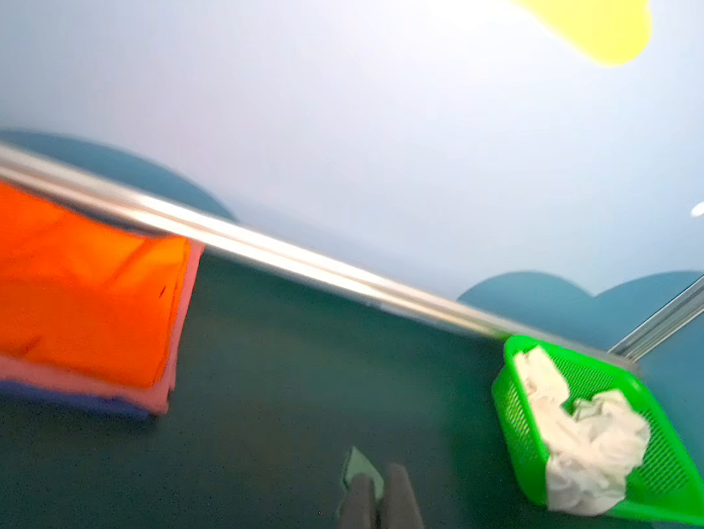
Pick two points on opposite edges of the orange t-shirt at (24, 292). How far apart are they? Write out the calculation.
Actual size ≈ 15.5 cm
Opposite edges: (11, 354), (46, 200)
Size in the image = √((46 - 11)² + (354 - 200)²) = 158 px
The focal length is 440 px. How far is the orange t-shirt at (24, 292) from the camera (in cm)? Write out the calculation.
Distance from the camera = focal length · actual size / size in the image = 440 · 15.5 / 158 = 43.2 cm
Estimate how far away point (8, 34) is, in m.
0.463
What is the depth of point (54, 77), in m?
0.496
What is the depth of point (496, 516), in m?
0.591
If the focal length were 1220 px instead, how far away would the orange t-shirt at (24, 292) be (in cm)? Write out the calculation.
Distance from the camera = focal length · actual size / size in the image = 1220 · 15.5 / 158 = 119.7 cm
